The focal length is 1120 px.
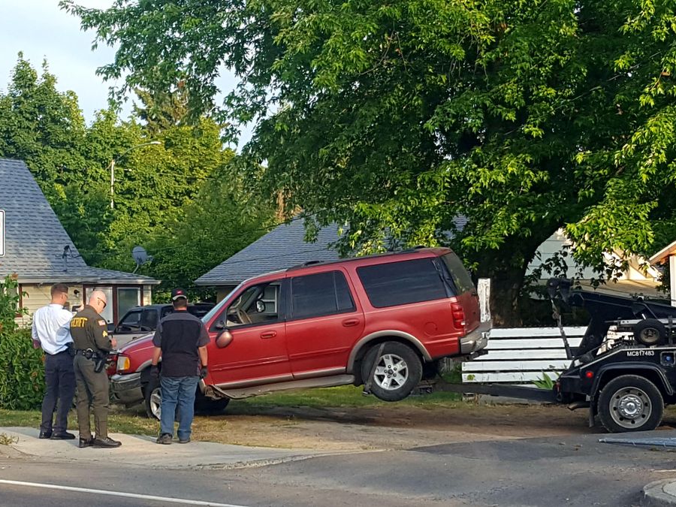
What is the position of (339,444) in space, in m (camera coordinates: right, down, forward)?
(0.01, 2.30, 13.53)

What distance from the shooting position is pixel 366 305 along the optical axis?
587 inches

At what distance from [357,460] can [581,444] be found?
8.65 ft

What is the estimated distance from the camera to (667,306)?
14627 mm

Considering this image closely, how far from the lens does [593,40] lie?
20.0 metres

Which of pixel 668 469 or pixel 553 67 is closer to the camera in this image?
pixel 668 469

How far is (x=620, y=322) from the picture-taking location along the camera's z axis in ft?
46.0

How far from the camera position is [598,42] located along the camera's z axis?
19958 mm

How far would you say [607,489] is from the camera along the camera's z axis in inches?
389

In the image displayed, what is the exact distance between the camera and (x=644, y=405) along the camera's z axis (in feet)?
44.0

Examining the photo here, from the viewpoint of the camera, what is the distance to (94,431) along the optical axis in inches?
566

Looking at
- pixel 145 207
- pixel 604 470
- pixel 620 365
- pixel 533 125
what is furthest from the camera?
pixel 145 207

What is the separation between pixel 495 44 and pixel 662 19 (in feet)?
11.0

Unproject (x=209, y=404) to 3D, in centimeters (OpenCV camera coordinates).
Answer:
(-196, 230, 1715)

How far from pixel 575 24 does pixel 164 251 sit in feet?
93.9

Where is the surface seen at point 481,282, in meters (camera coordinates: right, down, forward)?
(2.23, 0.44, 17.44)

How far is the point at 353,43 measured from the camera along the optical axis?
62.7ft

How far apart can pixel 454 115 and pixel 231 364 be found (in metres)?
7.41

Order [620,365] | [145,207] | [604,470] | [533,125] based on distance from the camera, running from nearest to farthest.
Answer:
[604,470]
[620,365]
[533,125]
[145,207]

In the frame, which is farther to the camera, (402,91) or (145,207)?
(145,207)

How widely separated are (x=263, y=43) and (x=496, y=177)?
6.43 metres

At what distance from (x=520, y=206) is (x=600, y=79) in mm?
2798

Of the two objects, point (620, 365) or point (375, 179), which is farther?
point (375, 179)
